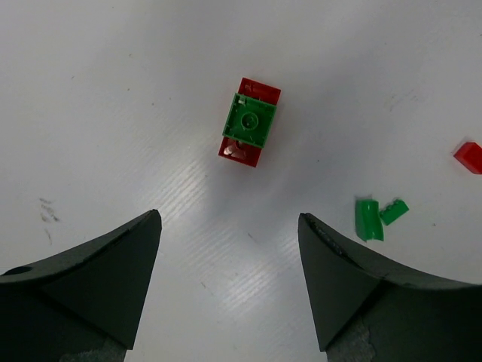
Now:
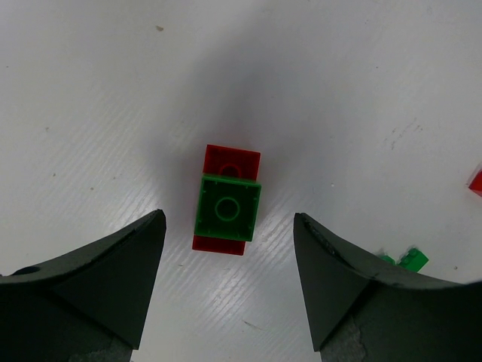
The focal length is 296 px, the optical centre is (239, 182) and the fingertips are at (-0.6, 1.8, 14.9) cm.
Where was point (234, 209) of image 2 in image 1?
[254, 121]
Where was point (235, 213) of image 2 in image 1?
[254, 124]
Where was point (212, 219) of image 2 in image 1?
[237, 126]
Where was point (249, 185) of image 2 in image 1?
[268, 105]
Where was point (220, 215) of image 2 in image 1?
[243, 124]
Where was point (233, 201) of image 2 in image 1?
[254, 116]
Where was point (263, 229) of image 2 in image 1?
[274, 158]
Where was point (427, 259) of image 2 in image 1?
[408, 208]
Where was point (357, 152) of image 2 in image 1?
[360, 110]
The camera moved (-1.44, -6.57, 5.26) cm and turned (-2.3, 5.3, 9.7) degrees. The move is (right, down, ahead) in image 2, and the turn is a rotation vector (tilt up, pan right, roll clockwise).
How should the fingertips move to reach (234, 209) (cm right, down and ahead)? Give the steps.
In image 1: (254, 121)
Lens distortion: small
With the camera's turn undone = (254, 121) rotated by (2.3, -5.3, -9.7) degrees = (215, 109)
Disparity in y = 109 - 209 = -100 px
Pixels from centre = 109 - 182 = -73 px
Depth = (focal length * move down - pixels from centre * move ahead) / disparity = (296 * (-6.57) - (-73) * 5.26) / (-100) = (-1944.72 - (-383.98)) / (-100) = -1560.74 / (-100) = 15.6 cm
Right of the camera = (x - centre x) * depth / focal length = (234 - 239) * 15.6 / 296 = -0.3 cm
Down from the camera = (y - centre y) * depth / focal length = (209 - 182) * 15.6 / 296 = 1.4 cm
From the fingertips = (right, down, depth) - fingertips = (-0.3, 1.4, 15.6) - (-0.6, 1.8, 14.9) = (0.3, -0.4, 0.7) cm
Between the fingers? maybe
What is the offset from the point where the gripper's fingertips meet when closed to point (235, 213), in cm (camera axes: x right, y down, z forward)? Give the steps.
In image 1: (254, 124)
Lens distortion: small
With the camera's turn undone = (254, 124) rotated by (2.3, -5.3, -9.7) degrees = (216, 112)
Disparity in y = 112 - 213 = -101 px
Pixels from centre = 112 - 182 = -70 px
Depth = (focal length * move down - pixels from centre * move ahead) / disparity = (296 * (-6.57) - (-70) * 5.26) / (-101) = (-1944.72 - (-368.2)) / (-101) = -1576.52 / (-101) = 15.6 cm
Right of the camera = (x - centre x) * depth / focal length = (235 - 239) * 15.6 / 296 = -0.2 cm
Down from the camera = (y - centre y) * depth / focal length = (213 - 182) * 15.6 / 296 = 1.6 cm
From the fingertips = (right, down, depth) - fingertips = (-0.2, 1.6, 15.6) - (-0.6, 1.8, 14.9) = (0.4, -0.2, 0.7) cm
Between the fingers? maybe
